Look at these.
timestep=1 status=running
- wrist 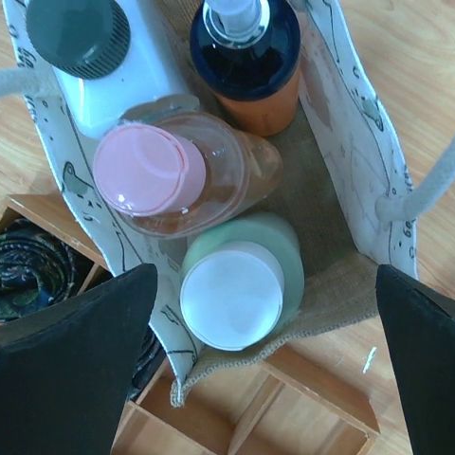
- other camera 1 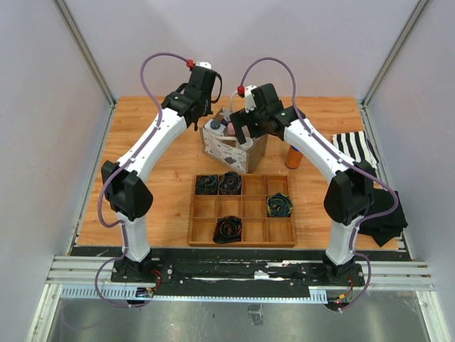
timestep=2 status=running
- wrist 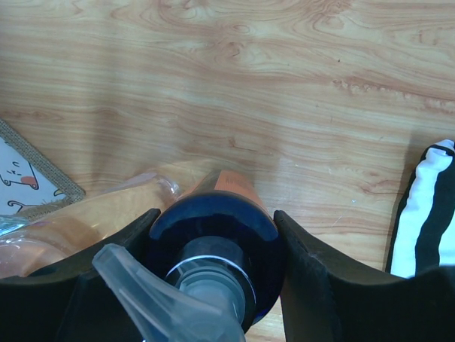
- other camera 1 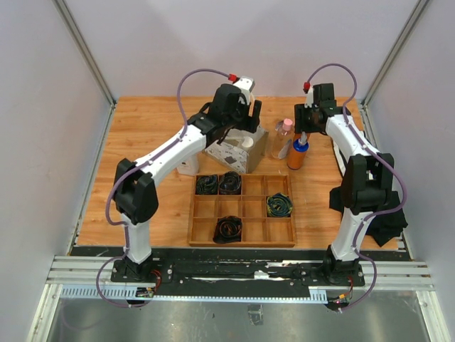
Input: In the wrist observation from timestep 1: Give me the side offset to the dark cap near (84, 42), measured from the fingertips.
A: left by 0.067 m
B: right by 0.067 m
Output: A
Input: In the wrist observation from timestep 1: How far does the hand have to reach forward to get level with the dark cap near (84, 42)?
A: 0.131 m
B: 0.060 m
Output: B
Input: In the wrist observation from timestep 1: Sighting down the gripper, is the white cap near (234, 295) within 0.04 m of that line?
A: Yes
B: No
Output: A
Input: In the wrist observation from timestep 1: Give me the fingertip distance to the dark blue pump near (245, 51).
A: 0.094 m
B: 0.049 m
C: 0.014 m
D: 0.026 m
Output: A
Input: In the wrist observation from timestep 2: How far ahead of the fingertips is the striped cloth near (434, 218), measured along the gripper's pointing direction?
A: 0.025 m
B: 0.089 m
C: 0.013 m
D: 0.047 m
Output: D
